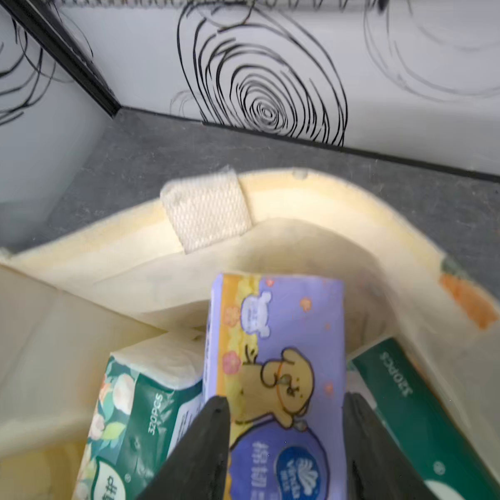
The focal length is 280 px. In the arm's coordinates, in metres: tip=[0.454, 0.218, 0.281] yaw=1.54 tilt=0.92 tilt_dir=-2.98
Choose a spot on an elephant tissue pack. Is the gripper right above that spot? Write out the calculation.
Elephant tissue pack: pixel (274, 361)
Where the gripper would land: (293, 407)
Error right in the picture ≈ -0.005 m
Error up in the picture ≈ 0.015 m
Picture right, in the arm's axes = (cos(yaw), sin(yaw)) = (cos(1.54), sin(1.54)) = (0.031, 1.000)
Picture up, in the arm's axes = (-sin(yaw), cos(yaw)) = (-1.000, 0.031)
Move = error right × picture right + error up × picture up = -0.005 × (0.031, 1.000) + 0.015 × (-1.000, 0.031) = (-0.015, -0.005) m
New position = tip + move = (0.454, 0.218) + (-0.015, -0.005) = (0.439, 0.213) m
Length of the move = √((-0.015)² + (-0.005)²) = 0.016 m
Lined up (within 0.02 m)? 0.016 < 0.02, so yes
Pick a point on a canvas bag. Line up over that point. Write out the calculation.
Canvas bag: pixel (69, 301)
Where the gripper would land: (293, 407)
Error right in the picture ≈ -0.128 m
Error up in the picture ≈ 0.046 m
Picture right, in the arm's axes = (cos(yaw), sin(yaw)) = (cos(1.54), sin(1.54)) = (0.031, 1.000)
Picture up, in the arm's axes = (-sin(yaw), cos(yaw)) = (-1.000, 0.031)
Move = error right × picture right + error up × picture up = -0.128 × (0.031, 1.000) + 0.046 × (-1.000, 0.031) = (-0.050, -0.127) m
New position = tip + move = (0.454, 0.218) + (-0.050, -0.127) = (0.404, 0.091) m
Length of the move = √((-0.050)² + (-0.127)²) = 0.136 m
Lined up to begin with (within 0.02 m)? 0.136 ≥ 0.02, so no
